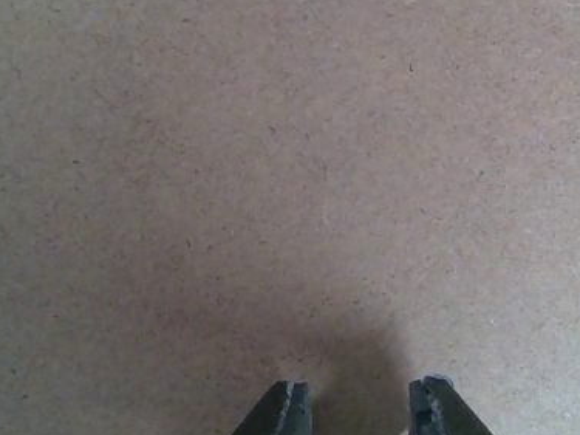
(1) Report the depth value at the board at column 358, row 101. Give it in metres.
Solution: The depth is 0.095 m.
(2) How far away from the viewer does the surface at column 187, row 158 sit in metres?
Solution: About 0.094 m.
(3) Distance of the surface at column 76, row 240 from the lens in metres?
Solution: I'd say 0.094 m.
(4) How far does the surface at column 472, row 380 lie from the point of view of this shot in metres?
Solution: It's roughly 0.102 m from the lens.
